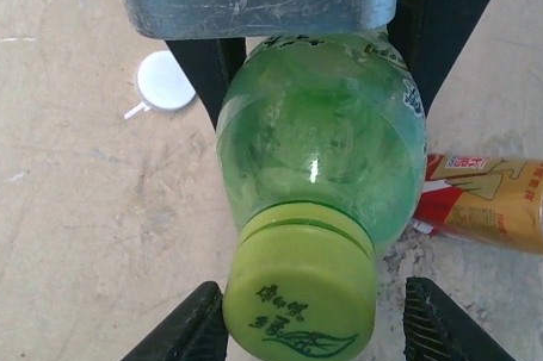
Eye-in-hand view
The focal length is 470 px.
> From the camera's perspective on the wrist, up or down to point at the small green plastic bottle at x=321, y=131?
Up.
> What is the depth gap between the gripper fingertips and the small green plastic bottle at x=321, y=131, along the approach direction only?
2.7 centimeters.
> I want to know the distance between the gripper fingertips and the round yellow-green screw cap at x=300, y=309.
0.9 centimeters.
> How far left or right of the fingertips is the small green plastic bottle at x=321, y=131?
Right: 0.1 centimeters.
